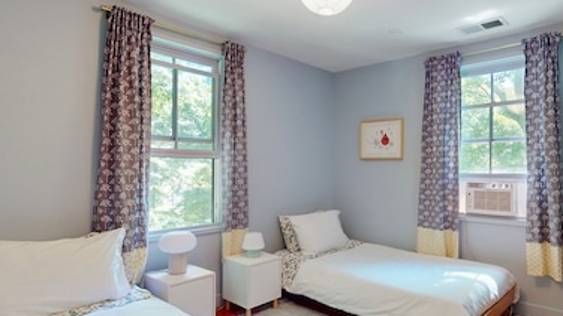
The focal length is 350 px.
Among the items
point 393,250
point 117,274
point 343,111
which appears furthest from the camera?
point 343,111

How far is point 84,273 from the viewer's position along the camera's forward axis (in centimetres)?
223

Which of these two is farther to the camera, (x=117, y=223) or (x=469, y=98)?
(x=469, y=98)

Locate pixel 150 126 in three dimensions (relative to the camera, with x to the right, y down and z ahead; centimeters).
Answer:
(-96, -23, 287)

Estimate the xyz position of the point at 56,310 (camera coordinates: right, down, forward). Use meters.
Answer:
(-1.21, 0.85, 2.10)

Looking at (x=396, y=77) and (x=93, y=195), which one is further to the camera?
(x=396, y=77)

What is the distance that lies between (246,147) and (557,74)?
2816 millimetres

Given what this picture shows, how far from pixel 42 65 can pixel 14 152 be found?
1.95 feet

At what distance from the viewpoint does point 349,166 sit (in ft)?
14.1

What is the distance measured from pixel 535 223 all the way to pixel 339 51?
2.48 m

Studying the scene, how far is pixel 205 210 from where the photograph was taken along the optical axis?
342 centimetres

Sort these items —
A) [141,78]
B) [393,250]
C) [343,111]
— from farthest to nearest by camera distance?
[343,111] > [393,250] > [141,78]

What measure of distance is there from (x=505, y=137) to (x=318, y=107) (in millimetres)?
2113

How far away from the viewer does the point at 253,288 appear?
306cm

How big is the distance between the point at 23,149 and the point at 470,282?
3200mm

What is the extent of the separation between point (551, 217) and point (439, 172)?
3.35 feet

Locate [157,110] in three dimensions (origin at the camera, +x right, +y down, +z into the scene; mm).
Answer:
(-999, -394, 3159)

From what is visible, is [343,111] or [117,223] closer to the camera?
[117,223]

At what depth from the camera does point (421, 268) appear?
2864 mm

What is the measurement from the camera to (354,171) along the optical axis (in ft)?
14.0

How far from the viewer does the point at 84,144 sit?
2739mm

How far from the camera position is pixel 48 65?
261 centimetres

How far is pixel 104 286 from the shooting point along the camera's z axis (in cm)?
226
